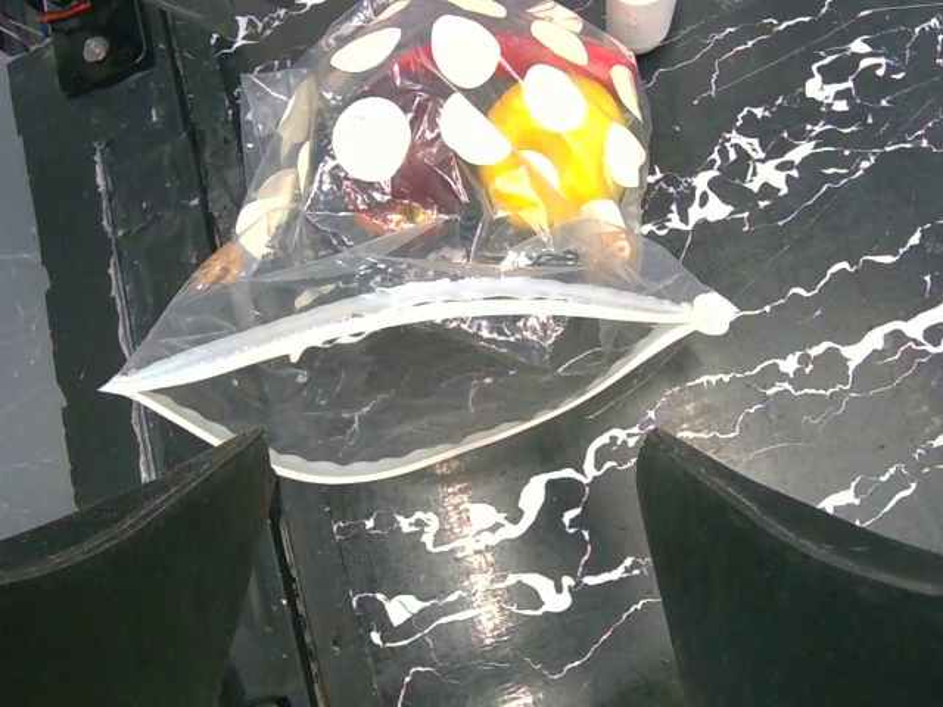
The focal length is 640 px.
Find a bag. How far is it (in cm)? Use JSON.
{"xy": [439, 287], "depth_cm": 19.6}
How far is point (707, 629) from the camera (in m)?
0.11
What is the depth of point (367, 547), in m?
0.33
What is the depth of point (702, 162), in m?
0.33
